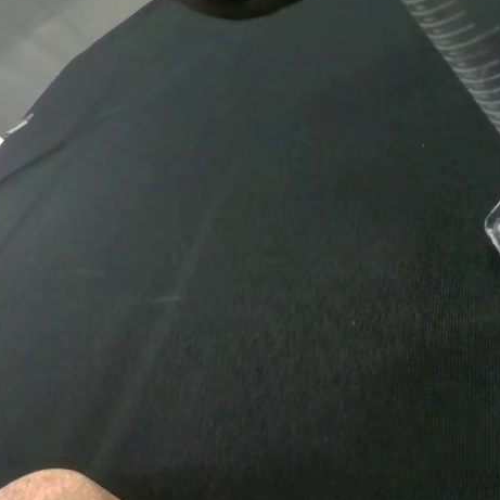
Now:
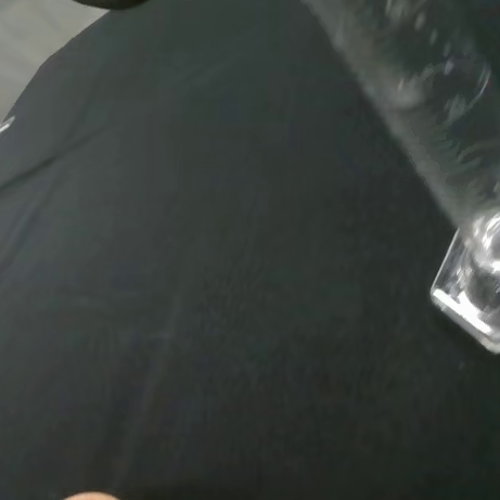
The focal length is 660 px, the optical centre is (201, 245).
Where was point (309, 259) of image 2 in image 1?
[352, 201]
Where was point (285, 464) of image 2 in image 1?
[317, 437]
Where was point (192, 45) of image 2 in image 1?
[221, 21]
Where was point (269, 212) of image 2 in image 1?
[302, 159]
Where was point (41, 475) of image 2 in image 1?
[10, 461]
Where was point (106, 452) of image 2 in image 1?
[89, 432]
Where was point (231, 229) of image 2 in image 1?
[256, 182]
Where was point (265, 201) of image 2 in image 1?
[297, 149]
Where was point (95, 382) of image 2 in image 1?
[85, 354]
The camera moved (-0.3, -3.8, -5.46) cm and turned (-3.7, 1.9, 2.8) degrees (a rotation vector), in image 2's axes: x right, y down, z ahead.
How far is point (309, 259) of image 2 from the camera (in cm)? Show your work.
Match in image 1: (352, 201)
Lens distortion: small
Corrected for the turn = (352, 201) rotated by (3.7, -1.9, -2.8) degrees = (327, 152)
Disparity in y = 152 − 259 = -107 px
Pixels from centre = 152 − 245 = -93 px
Depth = (focal length × move down − pixels from centre × move ahead) / disparity = (660 × (-3.8) − (-93) × (-5.46)) / (-107) = (-2508 − 507.78) / (-107) = -3015.78 / (-107) = 28.2 cm
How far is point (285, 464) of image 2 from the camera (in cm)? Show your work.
Match in image 1: (317, 437)
Lens distortion: small
Corrected for the turn = (317, 437) rotated by (3.7, -1.9, -2.8) degrees = (301, 385)
Disparity in y = 385 − 464 = -79 px
Pixels from centre = 385 − 245 = 140 px
Depth = (focal length × move down − pixels from centre × move ahead) / disparity = (660 × (-3.8) − 140 × (-5.46)) / (-79) = (-2508 − (-764.4)) / (-79) = -1743.6 / (-79) = 22.1 cm
